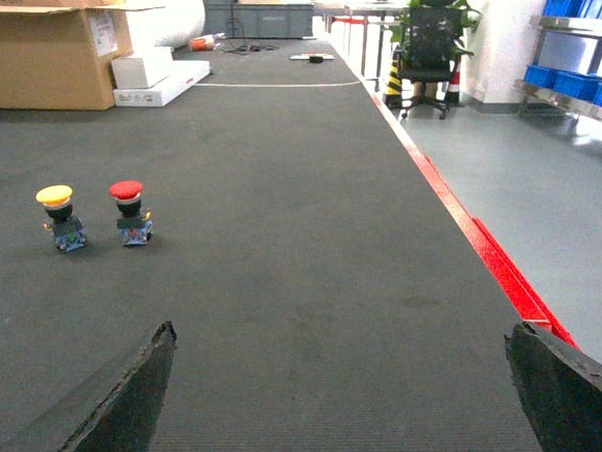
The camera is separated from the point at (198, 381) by 351 mm.
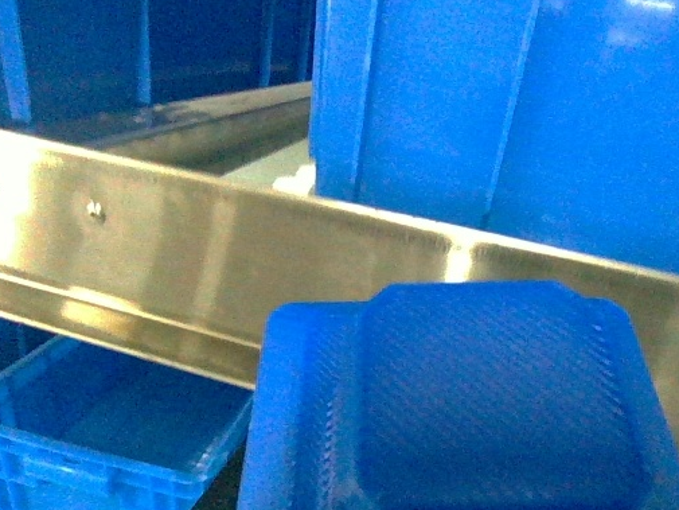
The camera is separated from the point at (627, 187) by 227 mm.
